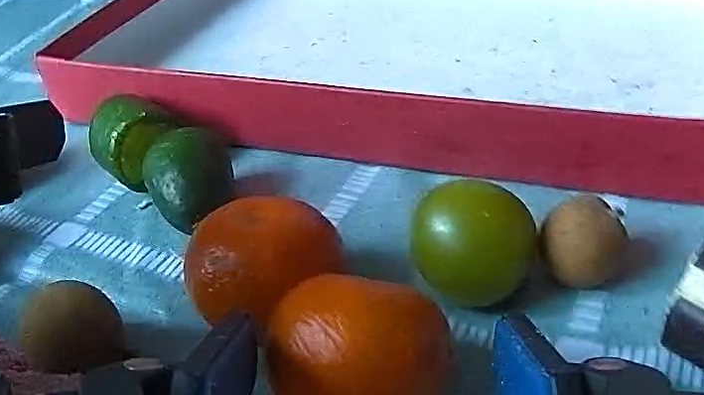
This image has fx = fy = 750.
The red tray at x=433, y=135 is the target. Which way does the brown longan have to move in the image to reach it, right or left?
left
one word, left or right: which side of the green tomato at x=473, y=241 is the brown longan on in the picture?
right
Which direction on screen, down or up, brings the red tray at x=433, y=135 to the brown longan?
down
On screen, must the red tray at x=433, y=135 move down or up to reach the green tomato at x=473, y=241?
down
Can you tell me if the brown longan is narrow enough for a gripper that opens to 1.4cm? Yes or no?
no
